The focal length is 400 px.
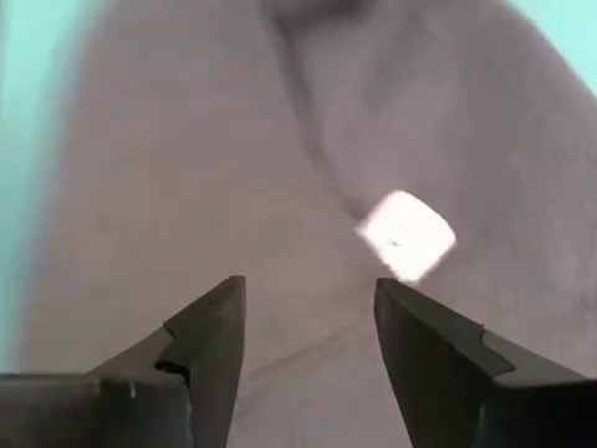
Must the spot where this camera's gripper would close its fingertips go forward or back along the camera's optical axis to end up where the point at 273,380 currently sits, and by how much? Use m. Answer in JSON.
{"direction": "forward", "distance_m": 0.077}

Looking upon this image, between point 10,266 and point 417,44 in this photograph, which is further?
point 417,44

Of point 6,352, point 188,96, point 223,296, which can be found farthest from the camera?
point 188,96

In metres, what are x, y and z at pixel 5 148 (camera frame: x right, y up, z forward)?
(-0.144, 0.037, 0.184)

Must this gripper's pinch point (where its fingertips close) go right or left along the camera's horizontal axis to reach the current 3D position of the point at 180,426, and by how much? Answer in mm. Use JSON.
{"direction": "left", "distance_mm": 19}

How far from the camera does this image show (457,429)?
68 mm

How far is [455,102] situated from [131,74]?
18.3 cm

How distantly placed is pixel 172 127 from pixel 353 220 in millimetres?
107

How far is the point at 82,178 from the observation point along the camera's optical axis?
18.9 centimetres

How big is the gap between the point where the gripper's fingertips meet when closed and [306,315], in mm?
91

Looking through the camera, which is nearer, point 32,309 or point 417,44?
point 32,309

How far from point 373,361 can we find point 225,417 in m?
0.13

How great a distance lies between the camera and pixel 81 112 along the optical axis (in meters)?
0.20

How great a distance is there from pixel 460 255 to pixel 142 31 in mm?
211

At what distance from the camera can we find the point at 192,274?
0.623ft

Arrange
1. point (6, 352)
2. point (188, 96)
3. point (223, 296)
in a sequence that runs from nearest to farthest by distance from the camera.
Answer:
point (223, 296) < point (6, 352) < point (188, 96)

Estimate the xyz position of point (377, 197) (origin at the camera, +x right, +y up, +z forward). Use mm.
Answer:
(42, 14, 217)

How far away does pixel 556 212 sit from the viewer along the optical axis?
0.23 meters

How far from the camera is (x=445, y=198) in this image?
8.71 inches

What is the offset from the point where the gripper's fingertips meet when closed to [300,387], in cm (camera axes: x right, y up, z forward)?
(-0.3, -5.9, 7.8)

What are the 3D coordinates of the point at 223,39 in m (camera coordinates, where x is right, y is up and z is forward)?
(-0.043, 0.104, 0.221)

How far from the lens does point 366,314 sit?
202 millimetres

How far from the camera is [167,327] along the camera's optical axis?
7.0cm

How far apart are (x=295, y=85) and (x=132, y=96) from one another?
0.09 m

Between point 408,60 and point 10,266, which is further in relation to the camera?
point 408,60

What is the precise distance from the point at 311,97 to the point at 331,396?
0.16 meters

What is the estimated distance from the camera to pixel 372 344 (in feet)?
0.65
